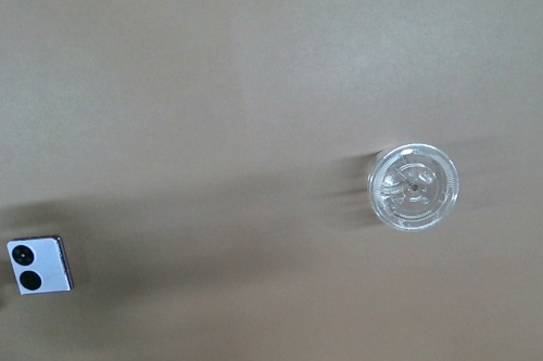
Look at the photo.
[request] What's the phone at (x=39, y=266)'s width in inches?
[reply] around 3in
[request] What is the distance between the camera and the phone at (x=39, y=266) in inches?
[reply] around 24in
